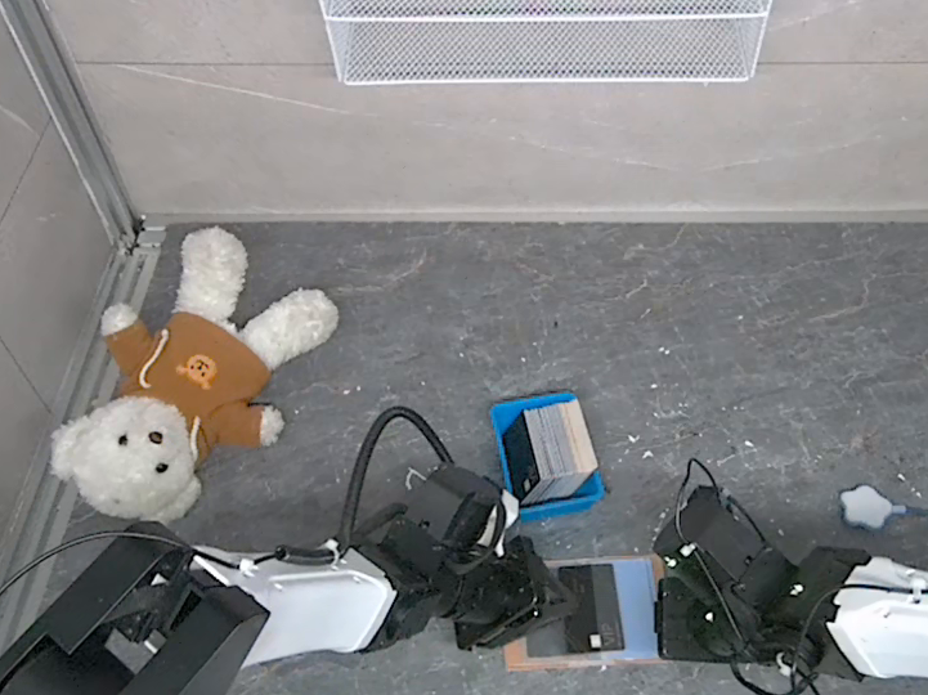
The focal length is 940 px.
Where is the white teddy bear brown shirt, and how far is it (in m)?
(191, 379), 0.974 m
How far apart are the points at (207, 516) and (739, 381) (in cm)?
59.7
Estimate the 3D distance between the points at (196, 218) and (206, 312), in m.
0.27
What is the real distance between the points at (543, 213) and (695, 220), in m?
0.20
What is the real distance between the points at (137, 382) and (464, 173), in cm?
47.4
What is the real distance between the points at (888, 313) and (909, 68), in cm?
29.1
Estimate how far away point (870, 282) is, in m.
1.17
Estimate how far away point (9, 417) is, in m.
1.03
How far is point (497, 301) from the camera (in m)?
1.15
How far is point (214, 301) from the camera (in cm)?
103.8
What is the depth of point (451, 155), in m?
1.19
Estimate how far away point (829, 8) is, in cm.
103.8
